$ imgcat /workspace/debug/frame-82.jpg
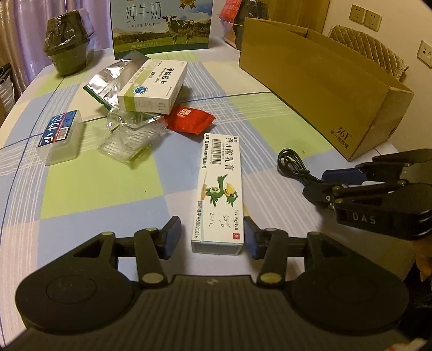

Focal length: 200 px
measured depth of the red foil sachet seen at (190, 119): 250 millimetres.
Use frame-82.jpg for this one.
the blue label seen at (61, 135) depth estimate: 201 millimetres.
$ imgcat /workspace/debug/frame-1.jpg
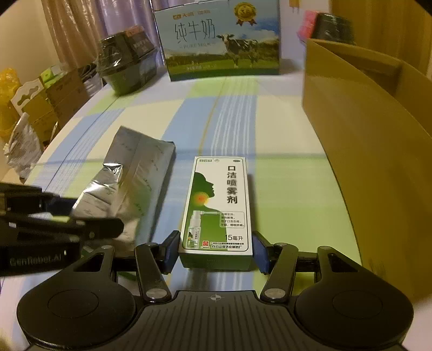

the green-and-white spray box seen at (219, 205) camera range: 149 millimetres.
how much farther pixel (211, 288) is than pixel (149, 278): 93 millimetres.
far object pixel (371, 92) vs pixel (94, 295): Pixel (371, 92).
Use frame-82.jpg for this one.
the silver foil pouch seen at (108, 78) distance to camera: 261 millimetres.
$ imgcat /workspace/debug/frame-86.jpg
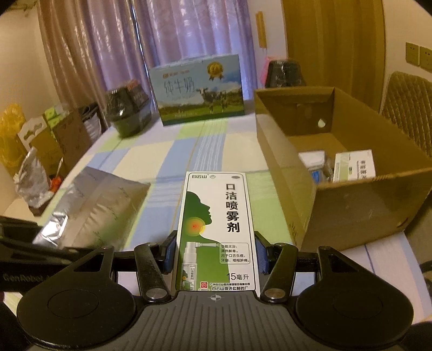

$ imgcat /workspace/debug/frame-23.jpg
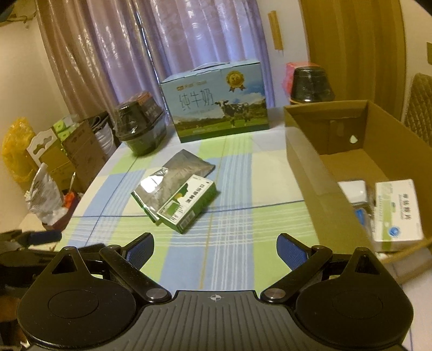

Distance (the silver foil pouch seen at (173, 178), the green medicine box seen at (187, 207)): 79 millimetres.
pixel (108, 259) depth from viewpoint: 75 millimetres.
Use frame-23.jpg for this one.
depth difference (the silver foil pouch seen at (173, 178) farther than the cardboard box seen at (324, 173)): 196 millimetres.
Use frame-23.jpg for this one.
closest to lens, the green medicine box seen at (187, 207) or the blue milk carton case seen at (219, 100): The green medicine box.
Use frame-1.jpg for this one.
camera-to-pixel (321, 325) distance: 40 millimetres.
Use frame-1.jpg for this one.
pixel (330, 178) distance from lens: 216 millimetres.
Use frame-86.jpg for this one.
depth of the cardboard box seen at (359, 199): 168 millimetres.
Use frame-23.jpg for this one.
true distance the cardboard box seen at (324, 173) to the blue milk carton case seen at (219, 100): 388 millimetres.
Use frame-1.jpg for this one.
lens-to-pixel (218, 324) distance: 46 millimetres.
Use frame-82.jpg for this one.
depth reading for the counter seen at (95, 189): 191 millimetres.
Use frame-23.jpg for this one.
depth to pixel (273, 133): 538 millimetres.
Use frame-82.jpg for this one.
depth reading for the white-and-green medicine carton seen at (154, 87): 237 millimetres.
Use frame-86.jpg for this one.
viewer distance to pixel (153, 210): 361 millimetres.
